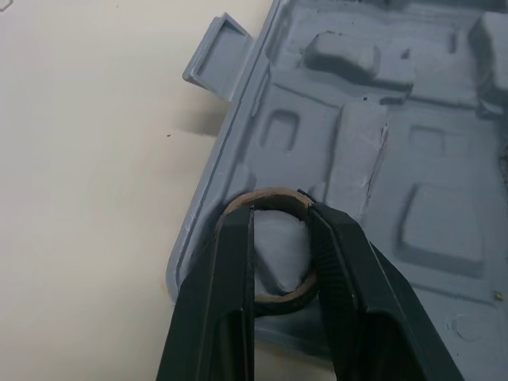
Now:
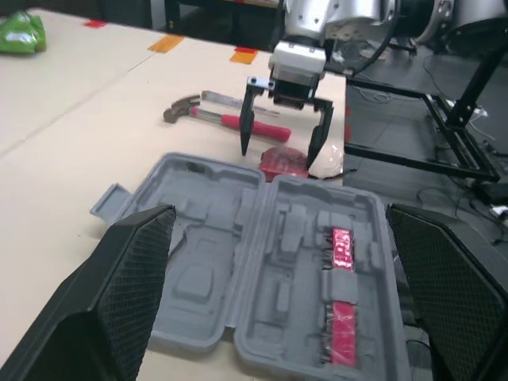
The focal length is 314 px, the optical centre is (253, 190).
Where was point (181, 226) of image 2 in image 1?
[369, 102]
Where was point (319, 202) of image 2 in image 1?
out of view
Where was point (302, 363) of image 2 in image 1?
out of view
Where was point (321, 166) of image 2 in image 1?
out of view
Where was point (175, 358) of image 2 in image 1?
out of view
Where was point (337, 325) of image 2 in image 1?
out of view
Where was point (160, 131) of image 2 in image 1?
out of view
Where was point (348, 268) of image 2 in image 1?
out of view
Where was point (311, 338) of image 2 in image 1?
out of view
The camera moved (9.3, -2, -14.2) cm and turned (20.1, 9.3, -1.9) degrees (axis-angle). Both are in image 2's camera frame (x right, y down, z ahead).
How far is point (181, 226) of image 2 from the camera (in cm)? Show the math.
Match in image 1: (369, 102)
Lens distortion: small
With the camera's turn undone = (369, 102) rotated by (-20.1, -9.3, 1.9) degrees = (312, 219)
Disparity in x = 312 − 181 = 131 px
Pixels from centre = 312 − 253 = 59 px
Depth = (focal length × move right − pixels from centre × move ahead) / disparity = (314 × 9.3 − 59 × (-14.2)) / 131 = (2920.2 − (-837.8)) / 131 = 3758 / 131 = 28.7 cm
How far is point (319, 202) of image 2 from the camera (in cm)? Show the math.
Match in image 1: out of view, so can't triangulate
Depth ≈ 33.9 cm
